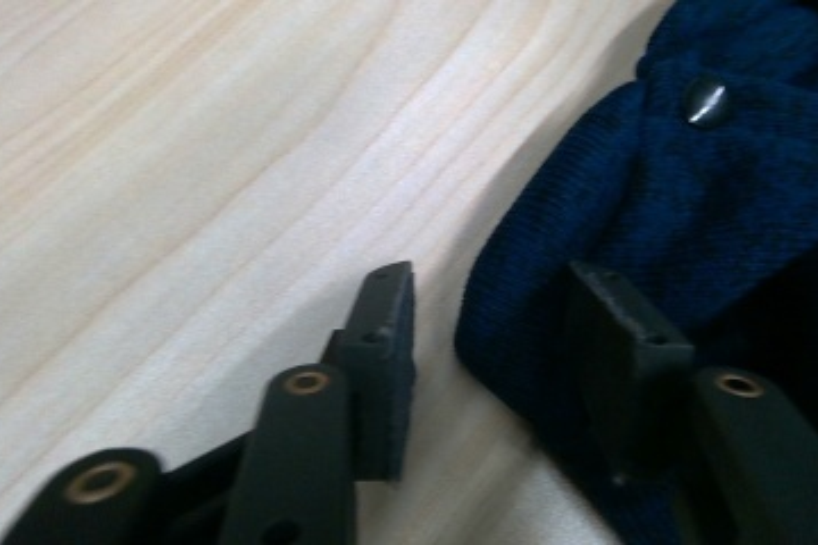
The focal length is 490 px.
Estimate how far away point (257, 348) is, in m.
0.11
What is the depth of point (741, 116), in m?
0.10
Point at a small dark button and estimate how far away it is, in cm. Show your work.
Position in the image: (707, 101)
Edges: (706, 78), (706, 128)
Apparent size = 128 - 78 = 50 px
Physical size ≈ 1.0 cm
Depth = focal length * physical size / apparent size = 490 * 1.0 / 50 = 9.8 cm
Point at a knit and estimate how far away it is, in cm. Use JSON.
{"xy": [694, 214], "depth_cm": 9.2}
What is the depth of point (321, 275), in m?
0.11
